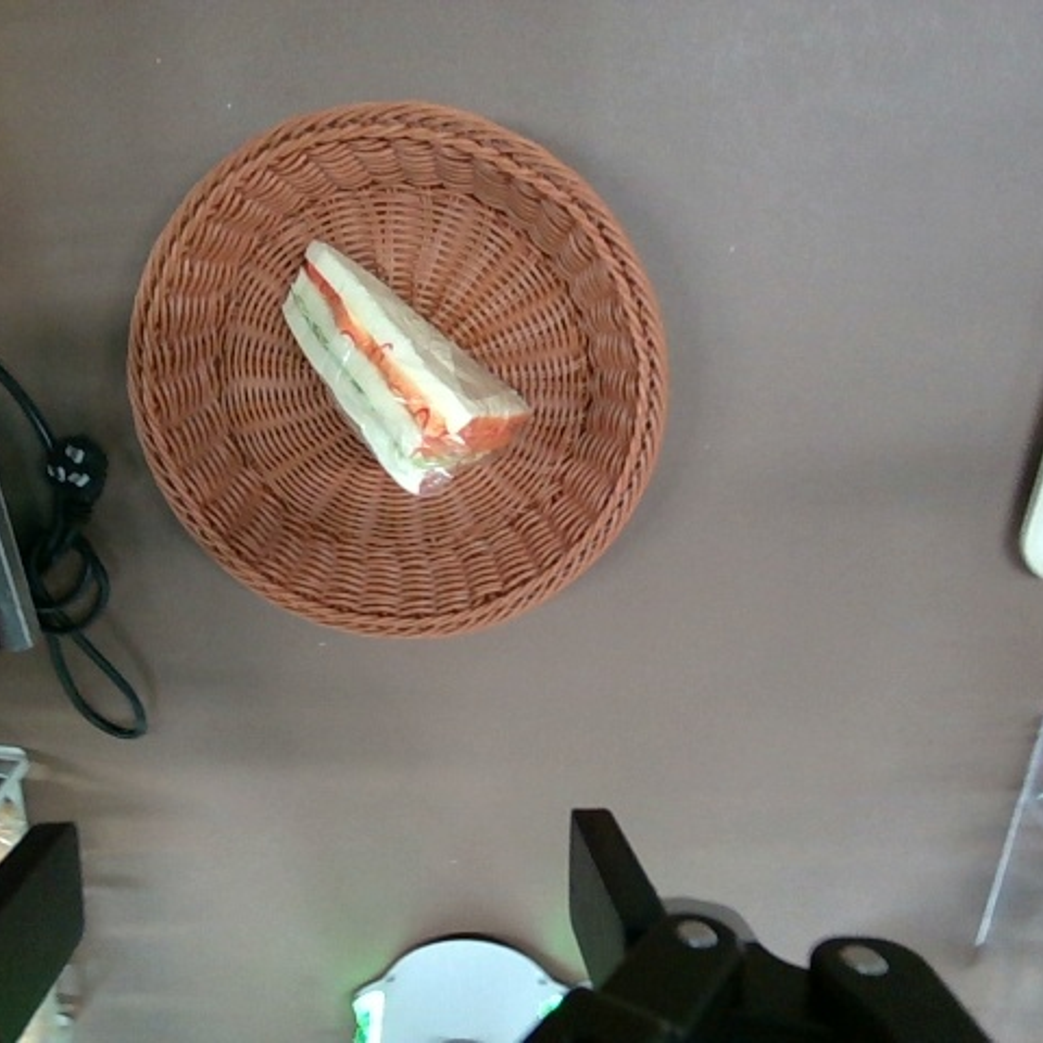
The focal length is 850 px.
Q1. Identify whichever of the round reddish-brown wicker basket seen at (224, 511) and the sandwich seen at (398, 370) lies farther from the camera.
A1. the round reddish-brown wicker basket

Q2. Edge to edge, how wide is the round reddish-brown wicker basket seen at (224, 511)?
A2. 293 mm

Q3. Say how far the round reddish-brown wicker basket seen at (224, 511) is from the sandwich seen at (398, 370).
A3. 155 mm

